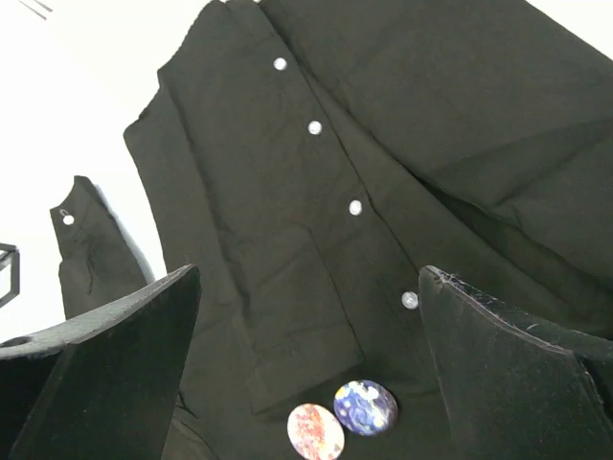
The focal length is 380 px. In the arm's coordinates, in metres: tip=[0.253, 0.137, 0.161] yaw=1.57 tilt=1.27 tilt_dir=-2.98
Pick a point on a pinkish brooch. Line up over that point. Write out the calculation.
Pinkish brooch: at (316, 430)
Going straight down, the gripper lands at: (403, 312)
Gap right in the picture ≈ -0.068 m
Gap up in the picture ≈ -0.078 m
Picture right, in the arm's axes = (cos(yaw), sin(yaw)) = (cos(1.57), sin(1.57)) = (0.001, 1.000)
Picture up, in the arm's axes = (-sin(yaw), cos(yaw)) = (-1.000, 0.001)
Move = gap right * picture right + gap up * picture up = -0.068 * (0.001, 1.000) + (-0.078) * (-1.000, 0.001) = (0.078, -0.068) m
Goal = tip + move = (0.253, 0.137) + (0.078, -0.068) = (0.331, 0.069) m
Length of the move = sqrt(0.078^2 + (-0.068)^2) = 0.103 m
Lined up before moving (within 0.02 m)? 0.103 >= 0.02, so no
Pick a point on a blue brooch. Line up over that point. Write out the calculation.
Blue brooch: at (365, 405)
Going straight down, the gripper lands at: (403, 312)
Gap right in the picture ≈ -0.029 m
Gap up in the picture ≈ -0.060 m
Picture right, in the arm's axes = (cos(yaw), sin(yaw)) = (cos(1.57), sin(1.57)) = (0.001, 1.000)
Picture up, in the arm's axes = (-sin(yaw), cos(yaw)) = (-1.000, 0.001)
Move = gap right * picture right + gap up * picture up = -0.029 * (0.001, 1.000) + (-0.060) * (-1.000, 0.001) = (0.060, -0.029) m
Goal = tip + move = (0.253, 0.137) + (0.060, -0.029) = (0.313, 0.108) m
Length of the move = sqrt(0.060^2 + (-0.029)^2) = 0.067 m
Lined up before moving (within 0.02 m)? 0.067 >= 0.02, so no
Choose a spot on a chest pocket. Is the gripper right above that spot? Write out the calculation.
Chest pocket: at (296, 316)
Going straight down, the gripper lands at: (403, 312)
Gap right in the picture ≈ -0.087 m
Gap up in the picture ≈ 0.003 m
Picture right, in the arm's axes = (cos(yaw), sin(yaw)) = (cos(1.57), sin(1.57)) = (0.001, 1.000)
Picture up, in the arm's axes = (-sin(yaw), cos(yaw)) = (-1.000, 0.001)
Move = gap right * picture right + gap up * picture up = -0.087 * (0.001, 1.000) + 0.003 * (-1.000, 0.001) = (-0.003, -0.087) m
Goal = tip + move = (0.253, 0.137) + (-0.003, -0.087) = (0.250, 0.050) m
Length of the move = sqrt((-0.003)^2 + (-0.087)^2) = 0.087 m
Lined up (within 0.02 m)? 0.087 >= 0.02, so no
